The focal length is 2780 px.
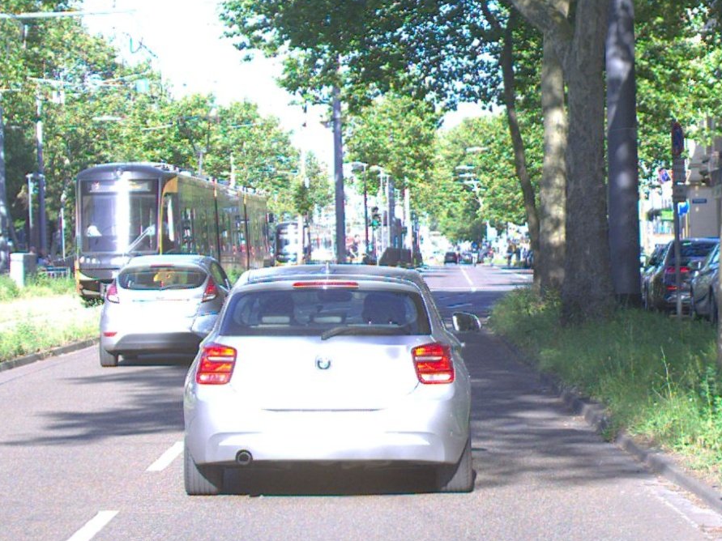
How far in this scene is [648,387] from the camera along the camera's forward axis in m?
24.3

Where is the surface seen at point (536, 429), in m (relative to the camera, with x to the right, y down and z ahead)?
(1.47, 1.33, 23.33)

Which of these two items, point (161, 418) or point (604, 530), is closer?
point (604, 530)

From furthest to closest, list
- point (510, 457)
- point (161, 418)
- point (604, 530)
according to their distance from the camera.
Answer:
1. point (161, 418)
2. point (510, 457)
3. point (604, 530)

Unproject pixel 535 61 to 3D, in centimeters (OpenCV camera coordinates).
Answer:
(401, -480, 6388)

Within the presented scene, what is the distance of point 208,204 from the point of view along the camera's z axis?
2738 inches

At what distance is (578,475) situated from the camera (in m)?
18.5

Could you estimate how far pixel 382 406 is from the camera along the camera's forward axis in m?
15.9

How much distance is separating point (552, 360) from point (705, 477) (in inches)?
658

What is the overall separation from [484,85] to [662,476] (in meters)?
52.0

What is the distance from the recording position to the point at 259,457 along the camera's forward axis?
16033mm

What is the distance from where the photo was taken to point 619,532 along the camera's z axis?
14.7m

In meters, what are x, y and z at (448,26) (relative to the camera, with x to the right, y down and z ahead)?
(1.97, -5.49, 62.75)

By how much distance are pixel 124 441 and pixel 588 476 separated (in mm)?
4870

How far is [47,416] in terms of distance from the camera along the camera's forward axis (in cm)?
2501

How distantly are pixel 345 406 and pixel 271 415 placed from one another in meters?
0.44

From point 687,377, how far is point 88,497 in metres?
9.00

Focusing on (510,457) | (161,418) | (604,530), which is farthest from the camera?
(161,418)

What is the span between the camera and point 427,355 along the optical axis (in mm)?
15994

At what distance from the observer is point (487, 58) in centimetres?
6922

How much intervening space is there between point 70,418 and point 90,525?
9.70 meters

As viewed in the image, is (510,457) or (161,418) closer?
(510,457)
